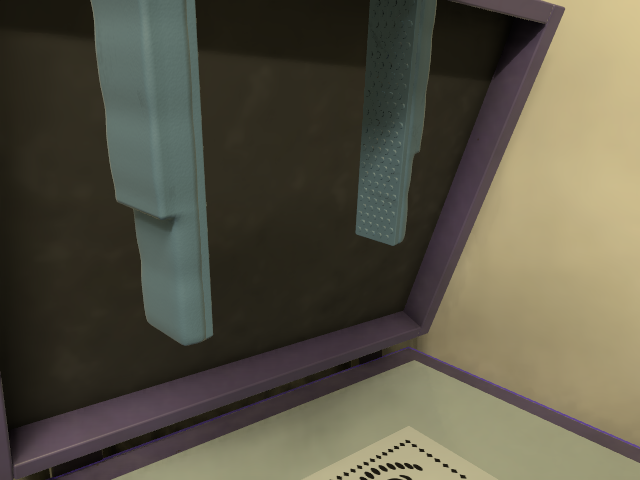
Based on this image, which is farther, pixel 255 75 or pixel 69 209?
pixel 255 75

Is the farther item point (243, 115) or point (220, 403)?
point (220, 403)

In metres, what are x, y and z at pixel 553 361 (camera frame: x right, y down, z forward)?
(0.383, 0.199, 0.813)

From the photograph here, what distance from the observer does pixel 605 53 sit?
69.2 cm

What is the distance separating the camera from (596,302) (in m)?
0.746

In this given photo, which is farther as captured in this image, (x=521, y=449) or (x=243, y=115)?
(x=521, y=449)

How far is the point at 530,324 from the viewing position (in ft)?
2.749

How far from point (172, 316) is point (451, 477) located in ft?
1.776

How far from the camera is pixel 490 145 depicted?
0.742 meters

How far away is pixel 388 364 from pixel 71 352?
0.539 meters

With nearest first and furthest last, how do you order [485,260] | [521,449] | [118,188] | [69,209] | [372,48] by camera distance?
[118,188]
[372,48]
[69,209]
[521,449]
[485,260]

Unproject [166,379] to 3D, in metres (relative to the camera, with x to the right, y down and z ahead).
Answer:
(-0.205, 0.186, 0.663)

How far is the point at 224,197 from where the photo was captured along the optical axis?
562mm

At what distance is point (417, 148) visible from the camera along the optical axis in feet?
0.770

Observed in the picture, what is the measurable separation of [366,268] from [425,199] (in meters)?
0.144

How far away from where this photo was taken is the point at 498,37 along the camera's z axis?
27.07 inches

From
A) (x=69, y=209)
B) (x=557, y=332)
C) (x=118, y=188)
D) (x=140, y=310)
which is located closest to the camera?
(x=118, y=188)

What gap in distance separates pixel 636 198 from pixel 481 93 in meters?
0.259

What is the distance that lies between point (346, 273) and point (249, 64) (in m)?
0.374

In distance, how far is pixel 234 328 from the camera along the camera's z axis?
68.8 cm

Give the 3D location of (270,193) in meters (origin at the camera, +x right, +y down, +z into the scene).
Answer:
(-0.060, -0.056, 0.598)

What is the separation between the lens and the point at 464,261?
930 millimetres

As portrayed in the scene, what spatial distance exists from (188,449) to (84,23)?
0.510 metres
